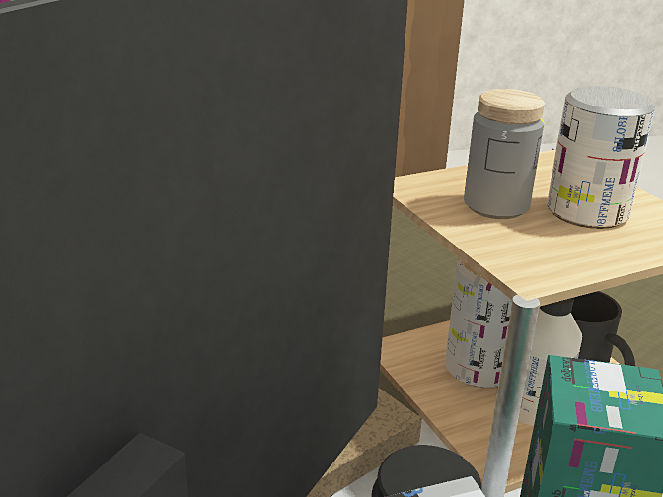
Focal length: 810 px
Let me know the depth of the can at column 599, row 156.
686 mm.
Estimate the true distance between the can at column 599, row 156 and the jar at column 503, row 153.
79 mm.
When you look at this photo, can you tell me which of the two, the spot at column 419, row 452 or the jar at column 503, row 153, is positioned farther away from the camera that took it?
The jar at column 503, row 153.
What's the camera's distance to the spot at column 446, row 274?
1048 mm.
